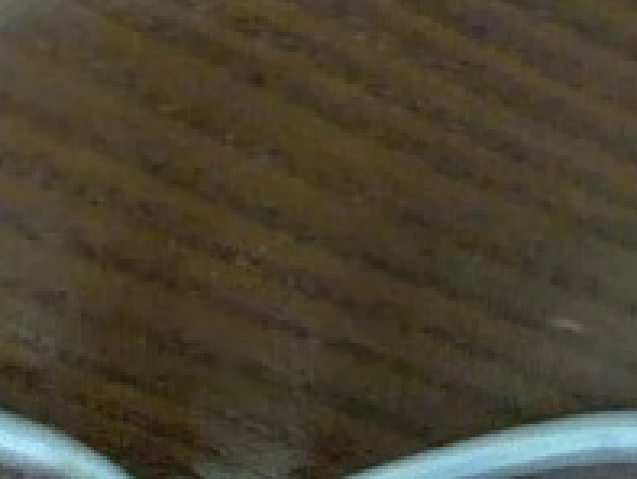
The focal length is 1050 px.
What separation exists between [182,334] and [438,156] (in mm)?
26

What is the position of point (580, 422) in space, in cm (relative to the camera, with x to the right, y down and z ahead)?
(2.3, 1.6, 9.6)

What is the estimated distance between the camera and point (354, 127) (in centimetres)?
8.7

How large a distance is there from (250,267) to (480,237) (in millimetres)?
20

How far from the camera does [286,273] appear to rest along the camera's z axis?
3.52 inches

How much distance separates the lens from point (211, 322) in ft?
0.295

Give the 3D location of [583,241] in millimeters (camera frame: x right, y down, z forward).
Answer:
(22, 0, 92)

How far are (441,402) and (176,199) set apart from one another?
3.0cm

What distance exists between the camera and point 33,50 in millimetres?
82

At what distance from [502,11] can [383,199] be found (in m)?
0.018

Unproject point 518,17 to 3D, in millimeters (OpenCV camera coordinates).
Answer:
(16, -18, 86)

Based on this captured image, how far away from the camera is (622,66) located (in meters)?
0.088

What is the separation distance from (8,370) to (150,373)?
12 mm

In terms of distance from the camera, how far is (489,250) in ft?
0.298

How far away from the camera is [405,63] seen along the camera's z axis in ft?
0.281

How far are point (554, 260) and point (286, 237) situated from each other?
0.023m

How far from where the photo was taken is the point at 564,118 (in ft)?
0.290

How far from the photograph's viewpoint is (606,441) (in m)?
0.097
